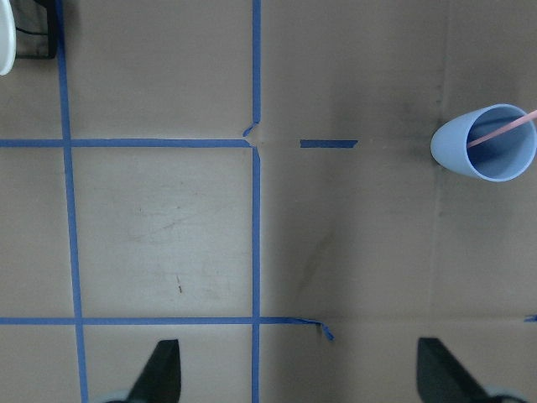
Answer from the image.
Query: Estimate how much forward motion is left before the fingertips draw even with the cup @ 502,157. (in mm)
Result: The forward distance from the fingertips along the approach axis to the cup @ 502,157 is 291 mm.
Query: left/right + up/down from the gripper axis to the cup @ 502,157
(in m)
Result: The alignment correction needed for the cup @ 502,157 in the gripper's own frame is 0.252 m right and 0.079 m up.
